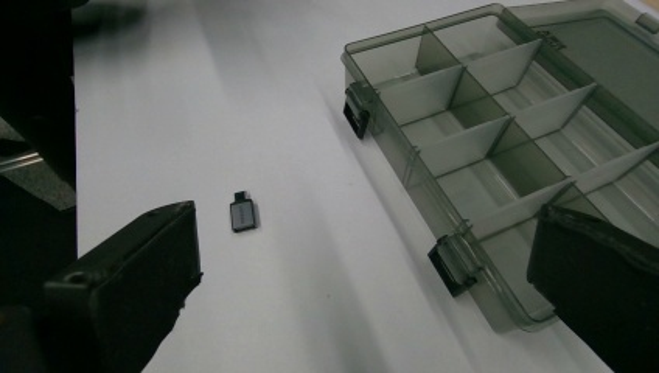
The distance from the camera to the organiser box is 0.201 m.
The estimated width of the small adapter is 0.015 m.
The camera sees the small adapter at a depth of 0.207 m.
